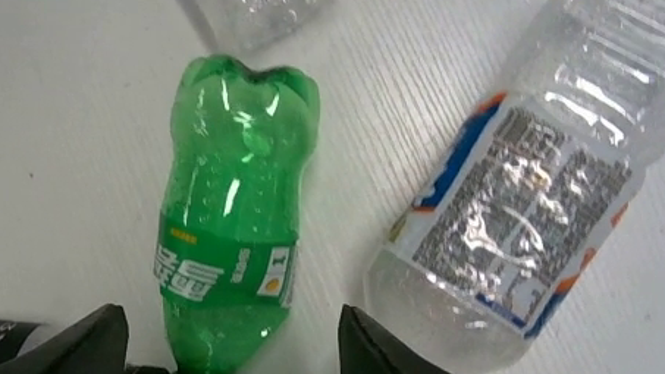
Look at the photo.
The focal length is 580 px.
Q: If the arms must not cross, with one working from the image's left and the other from its right, which object goes to the right arm, the green bottle at x=244, y=123 or the labelled bottle at x=615, y=63?
A: the labelled bottle
Q: From the camera's view, is the claim 'the labelled bottle at x=615, y=63 is not right of the green bottle at x=244, y=123' mistaken?
A: yes
